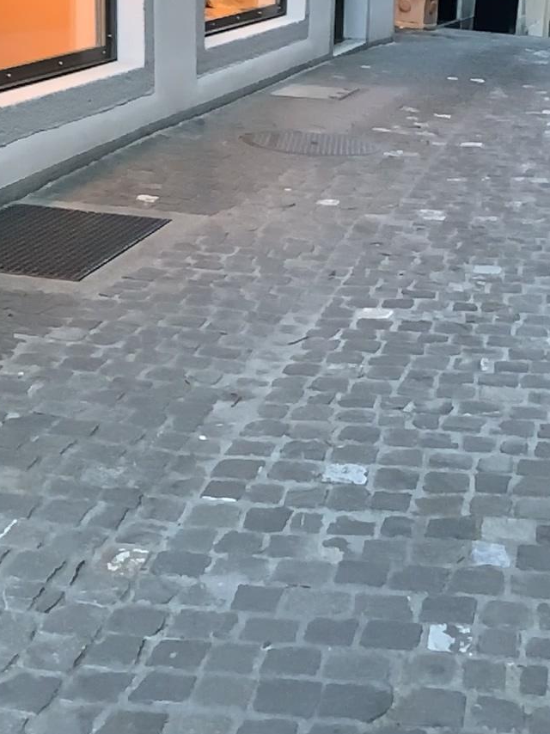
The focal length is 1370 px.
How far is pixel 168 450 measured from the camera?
3.14 metres

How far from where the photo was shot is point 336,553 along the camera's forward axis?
2673 millimetres

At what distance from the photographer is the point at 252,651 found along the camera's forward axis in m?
2.35

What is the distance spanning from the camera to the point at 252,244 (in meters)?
4.92

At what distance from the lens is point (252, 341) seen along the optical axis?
12.7 feet

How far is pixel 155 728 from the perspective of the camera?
2.14 meters

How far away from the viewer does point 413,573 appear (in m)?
2.59

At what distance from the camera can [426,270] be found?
181 inches
